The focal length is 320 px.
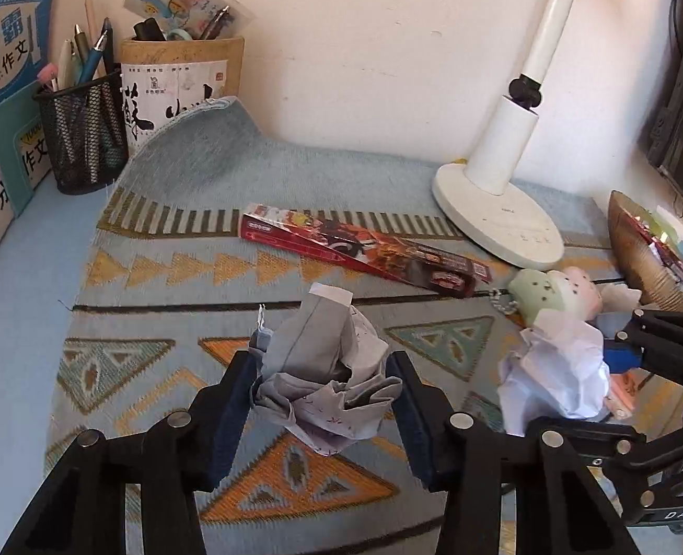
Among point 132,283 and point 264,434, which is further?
point 132,283

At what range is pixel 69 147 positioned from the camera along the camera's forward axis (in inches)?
6.95

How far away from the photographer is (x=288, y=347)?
0.106 metres

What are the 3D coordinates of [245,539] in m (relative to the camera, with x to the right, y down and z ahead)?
(-0.036, 0.104, 0.091)

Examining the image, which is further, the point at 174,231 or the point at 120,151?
the point at 120,151

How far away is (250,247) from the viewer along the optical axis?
0.653 ft

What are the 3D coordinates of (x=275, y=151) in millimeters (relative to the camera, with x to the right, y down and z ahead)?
(-61, -120, 283)

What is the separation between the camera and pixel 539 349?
0.407ft

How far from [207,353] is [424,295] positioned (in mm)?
136

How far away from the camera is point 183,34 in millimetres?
159

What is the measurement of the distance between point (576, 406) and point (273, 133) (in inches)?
12.66

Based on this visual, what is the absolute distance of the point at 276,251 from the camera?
7.94 inches

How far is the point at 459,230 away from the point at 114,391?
27.6 centimetres

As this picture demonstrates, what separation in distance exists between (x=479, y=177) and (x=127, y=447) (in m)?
0.346

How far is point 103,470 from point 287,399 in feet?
0.209

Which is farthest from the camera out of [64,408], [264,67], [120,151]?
[264,67]

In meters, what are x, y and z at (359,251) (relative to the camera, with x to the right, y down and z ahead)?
(0.011, -0.016, 0.199)

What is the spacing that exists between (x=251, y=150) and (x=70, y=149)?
0.164 m

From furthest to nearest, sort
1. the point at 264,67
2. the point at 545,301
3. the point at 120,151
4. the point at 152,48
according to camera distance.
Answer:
the point at 264,67 → the point at 120,151 → the point at 545,301 → the point at 152,48

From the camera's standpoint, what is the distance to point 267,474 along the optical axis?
0.113 meters

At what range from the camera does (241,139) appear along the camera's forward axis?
0.235m

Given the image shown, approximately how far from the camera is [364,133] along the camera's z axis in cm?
31.6
